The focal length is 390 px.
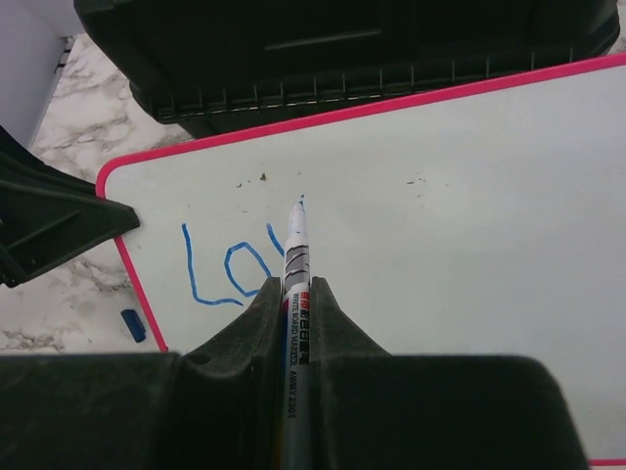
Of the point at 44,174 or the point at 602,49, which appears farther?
the point at 602,49

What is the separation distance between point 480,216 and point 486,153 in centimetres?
3.7

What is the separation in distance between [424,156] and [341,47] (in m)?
0.133

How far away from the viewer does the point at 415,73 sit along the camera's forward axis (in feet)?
0.994

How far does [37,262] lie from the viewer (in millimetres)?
249

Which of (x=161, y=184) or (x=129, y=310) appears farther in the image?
(x=129, y=310)

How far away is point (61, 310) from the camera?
469 mm

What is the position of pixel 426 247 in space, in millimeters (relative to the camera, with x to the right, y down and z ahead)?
(69, 6, 238)

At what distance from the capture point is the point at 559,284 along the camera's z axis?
0.240 meters

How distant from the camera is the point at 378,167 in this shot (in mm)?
222

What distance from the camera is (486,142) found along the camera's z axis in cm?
21.2

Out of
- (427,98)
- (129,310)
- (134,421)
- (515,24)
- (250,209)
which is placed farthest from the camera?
(129,310)

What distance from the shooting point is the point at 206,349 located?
8.2 cm

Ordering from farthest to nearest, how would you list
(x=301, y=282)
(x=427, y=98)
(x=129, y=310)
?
(x=129, y=310)
(x=427, y=98)
(x=301, y=282)

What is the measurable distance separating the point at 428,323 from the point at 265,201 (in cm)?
13.4

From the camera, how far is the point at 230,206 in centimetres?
23.9

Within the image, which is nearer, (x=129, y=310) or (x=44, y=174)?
(x=44, y=174)

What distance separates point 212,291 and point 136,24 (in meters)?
0.218

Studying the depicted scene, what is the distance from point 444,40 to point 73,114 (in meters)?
0.549

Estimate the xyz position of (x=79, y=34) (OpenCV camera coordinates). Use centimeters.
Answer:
(-39.5, -33.9, 63.5)

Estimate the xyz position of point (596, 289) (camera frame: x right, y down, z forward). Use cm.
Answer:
(17.7, 3.3, 23.9)

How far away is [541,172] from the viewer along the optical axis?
0.708ft

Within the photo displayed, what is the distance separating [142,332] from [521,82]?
1.383 feet
